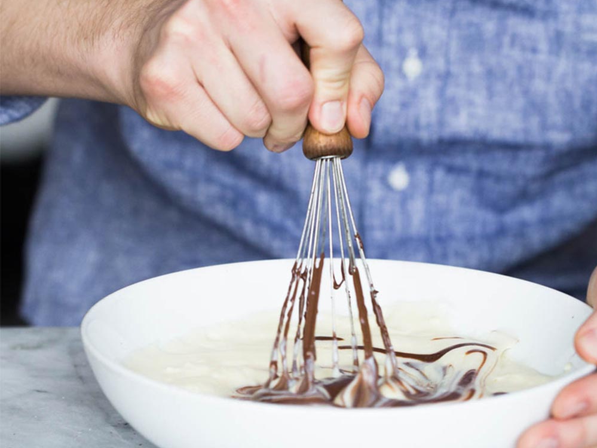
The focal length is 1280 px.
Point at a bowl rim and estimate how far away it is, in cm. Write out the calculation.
Pixel: (323, 409)
Edges: (83, 344), (592, 369)
Size in pixels = √((592 - 83)² + (369 - 344)²) = 510 px
Real size ≈ 25.0 cm
Depth = focal length · real size / size in pixels = 1280 · 25.0 / 510 = 62.7 cm
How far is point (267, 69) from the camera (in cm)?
69.9
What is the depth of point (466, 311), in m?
0.82
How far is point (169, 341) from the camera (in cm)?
79.8
